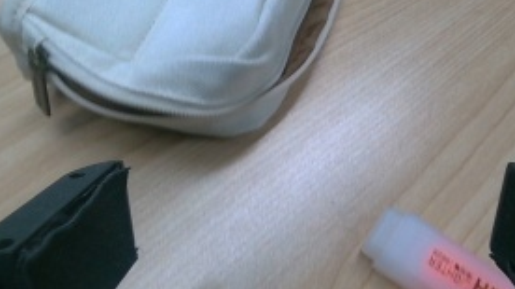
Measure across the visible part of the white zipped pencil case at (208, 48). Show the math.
Real size ≈ 12.5 cm
Edges: (8, 48), (321, 48)
Size in the image = 321 − 8 = 313 px
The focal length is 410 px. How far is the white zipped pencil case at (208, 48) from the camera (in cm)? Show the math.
Depth = focal length × real size ÷ size in the image = 410 × 12.5 ÷ 313 = 16.4 cm
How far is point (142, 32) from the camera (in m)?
0.153
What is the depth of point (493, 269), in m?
0.148
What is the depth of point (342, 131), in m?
0.179
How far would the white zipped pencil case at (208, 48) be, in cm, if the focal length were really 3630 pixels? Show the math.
Depth = focal length × real size ÷ size in the image = 3630 × 12.5 ÷ 313 = 145.0 cm
